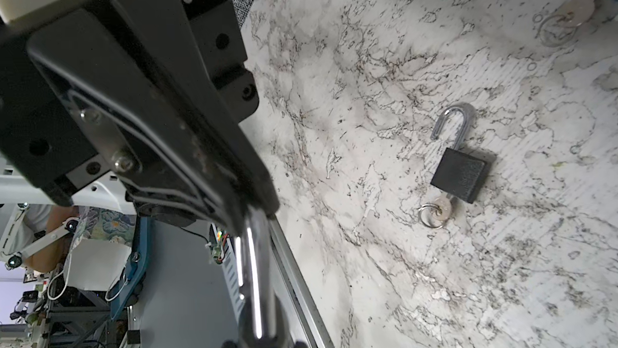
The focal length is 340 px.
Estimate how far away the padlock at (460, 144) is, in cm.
23.4
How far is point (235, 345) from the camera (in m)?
0.088
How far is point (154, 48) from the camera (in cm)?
9.5
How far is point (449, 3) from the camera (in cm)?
27.6
